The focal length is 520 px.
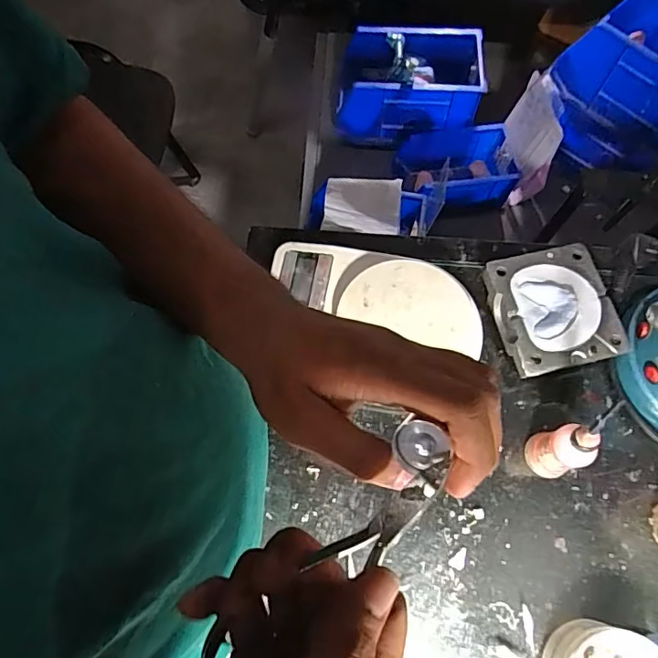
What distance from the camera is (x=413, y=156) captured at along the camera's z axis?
83.2cm

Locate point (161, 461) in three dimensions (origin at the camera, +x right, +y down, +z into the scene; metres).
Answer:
(-0.075, 0.059, 0.230)

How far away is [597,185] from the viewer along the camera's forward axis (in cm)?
65.4

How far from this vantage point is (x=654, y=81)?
0.667 meters

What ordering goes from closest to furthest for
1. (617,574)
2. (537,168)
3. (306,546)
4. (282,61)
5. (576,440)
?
(306,546) → (576,440) → (617,574) → (537,168) → (282,61)

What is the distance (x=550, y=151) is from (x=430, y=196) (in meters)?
0.173

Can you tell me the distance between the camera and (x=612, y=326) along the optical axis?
532 mm

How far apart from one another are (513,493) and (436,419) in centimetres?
34.8

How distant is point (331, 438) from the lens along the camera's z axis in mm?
231

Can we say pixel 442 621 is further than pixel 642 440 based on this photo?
No

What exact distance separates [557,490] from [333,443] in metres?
0.380

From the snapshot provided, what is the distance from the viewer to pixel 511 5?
0.837 meters

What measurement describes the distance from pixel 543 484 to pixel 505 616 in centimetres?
12.7

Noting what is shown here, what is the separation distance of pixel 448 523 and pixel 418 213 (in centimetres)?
44.3

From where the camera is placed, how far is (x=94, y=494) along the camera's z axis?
0.199 m

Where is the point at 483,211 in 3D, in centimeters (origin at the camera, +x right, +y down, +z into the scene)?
(25.0, -18.9, 83.5)

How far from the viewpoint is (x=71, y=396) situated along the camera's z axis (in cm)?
19.7

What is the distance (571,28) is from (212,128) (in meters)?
1.168

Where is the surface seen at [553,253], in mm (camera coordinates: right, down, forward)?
(242, -81, 558)

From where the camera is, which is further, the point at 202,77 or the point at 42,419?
the point at 202,77

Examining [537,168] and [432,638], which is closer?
[432,638]

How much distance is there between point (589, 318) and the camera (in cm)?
53.4

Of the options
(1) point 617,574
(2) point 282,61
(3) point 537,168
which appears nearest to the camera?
(1) point 617,574
